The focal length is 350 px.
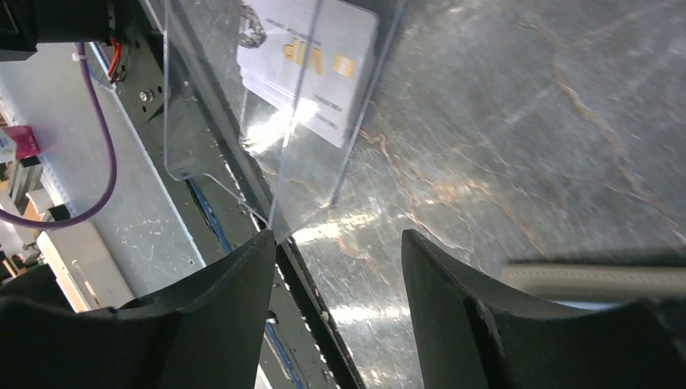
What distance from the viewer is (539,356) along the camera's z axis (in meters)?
0.052

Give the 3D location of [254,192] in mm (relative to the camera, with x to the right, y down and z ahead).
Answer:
(-71, -3, 287)

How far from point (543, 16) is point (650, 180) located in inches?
2.99

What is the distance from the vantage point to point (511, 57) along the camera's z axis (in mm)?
146

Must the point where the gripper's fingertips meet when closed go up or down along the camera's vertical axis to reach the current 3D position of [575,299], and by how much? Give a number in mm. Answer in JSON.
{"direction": "down", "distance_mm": 32}

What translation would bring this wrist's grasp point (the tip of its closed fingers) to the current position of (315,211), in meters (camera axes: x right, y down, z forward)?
(-0.018, -0.006, 0.103)

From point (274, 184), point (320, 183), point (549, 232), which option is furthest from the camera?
point (274, 184)

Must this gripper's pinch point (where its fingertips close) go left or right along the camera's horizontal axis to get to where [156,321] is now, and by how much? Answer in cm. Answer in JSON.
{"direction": "left", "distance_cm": 2.8}

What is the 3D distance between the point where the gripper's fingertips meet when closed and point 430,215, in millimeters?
70

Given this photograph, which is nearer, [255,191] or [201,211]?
[255,191]

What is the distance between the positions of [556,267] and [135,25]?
1.111ft

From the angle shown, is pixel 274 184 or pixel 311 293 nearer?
pixel 274 184

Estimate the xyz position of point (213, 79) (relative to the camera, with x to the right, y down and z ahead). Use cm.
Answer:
(-9.8, -8.9, 26.5)

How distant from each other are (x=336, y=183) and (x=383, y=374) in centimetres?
15.9

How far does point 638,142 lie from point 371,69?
0.117 meters

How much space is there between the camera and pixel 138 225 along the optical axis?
44.8cm

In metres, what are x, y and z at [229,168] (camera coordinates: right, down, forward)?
(-0.093, -0.023, 0.291)

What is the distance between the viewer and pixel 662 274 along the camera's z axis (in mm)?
143

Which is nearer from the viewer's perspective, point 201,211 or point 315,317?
point 315,317

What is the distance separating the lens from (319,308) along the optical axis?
29.3 cm

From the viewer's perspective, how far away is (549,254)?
6.56 inches

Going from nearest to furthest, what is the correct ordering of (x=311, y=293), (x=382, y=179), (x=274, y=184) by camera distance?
1. (x=382, y=179)
2. (x=274, y=184)
3. (x=311, y=293)

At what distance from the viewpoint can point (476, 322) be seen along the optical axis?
6.9 centimetres

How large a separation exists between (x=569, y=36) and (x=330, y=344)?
27.4 cm

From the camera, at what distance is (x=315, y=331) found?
1.022 ft

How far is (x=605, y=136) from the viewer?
13.7 cm

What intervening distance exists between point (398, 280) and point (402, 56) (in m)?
0.137
